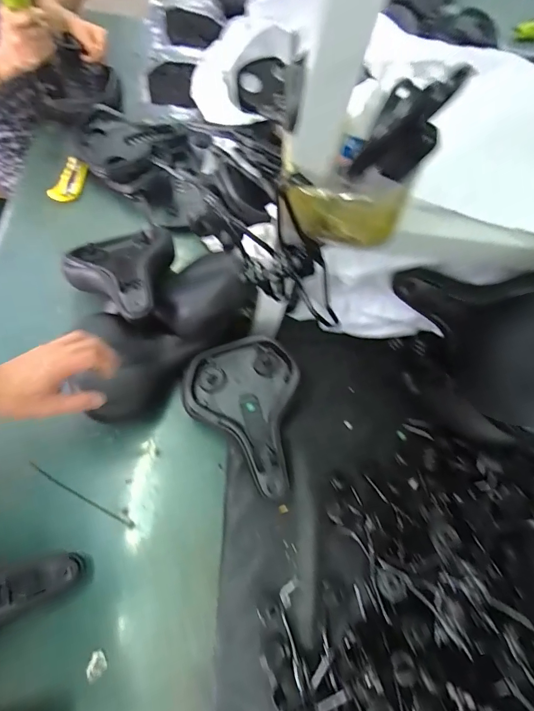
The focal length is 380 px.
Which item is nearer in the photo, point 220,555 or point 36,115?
point 220,555

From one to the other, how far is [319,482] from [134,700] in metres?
0.369

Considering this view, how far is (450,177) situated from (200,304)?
1.266 feet

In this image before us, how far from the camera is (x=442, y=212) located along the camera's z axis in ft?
1.540

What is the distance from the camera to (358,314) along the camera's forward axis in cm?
64.6

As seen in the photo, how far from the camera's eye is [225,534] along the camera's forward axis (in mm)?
553

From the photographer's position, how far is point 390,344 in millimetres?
712

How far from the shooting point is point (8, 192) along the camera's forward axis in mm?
957

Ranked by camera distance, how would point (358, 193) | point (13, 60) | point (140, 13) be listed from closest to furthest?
point (358, 193) → point (13, 60) → point (140, 13)

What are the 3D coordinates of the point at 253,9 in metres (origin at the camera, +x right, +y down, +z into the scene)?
(-0.029, -0.711, 0.806)

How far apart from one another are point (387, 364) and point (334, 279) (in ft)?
0.729

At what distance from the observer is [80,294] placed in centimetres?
72.4

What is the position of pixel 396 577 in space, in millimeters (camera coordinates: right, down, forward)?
(162, 280, 471)

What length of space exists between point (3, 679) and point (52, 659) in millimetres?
53

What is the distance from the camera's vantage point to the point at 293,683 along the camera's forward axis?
0.465 meters

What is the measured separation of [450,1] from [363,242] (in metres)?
1.395

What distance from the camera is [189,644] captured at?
502 millimetres

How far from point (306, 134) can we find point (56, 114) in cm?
76.5

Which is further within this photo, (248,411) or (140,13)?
(140,13)

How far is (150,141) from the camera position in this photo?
847 millimetres

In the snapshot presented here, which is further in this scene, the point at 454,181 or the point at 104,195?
the point at 104,195

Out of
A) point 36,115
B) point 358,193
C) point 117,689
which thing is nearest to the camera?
point 358,193

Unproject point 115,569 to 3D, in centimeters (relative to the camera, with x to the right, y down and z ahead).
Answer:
(-22.0, 31.2, 54.1)
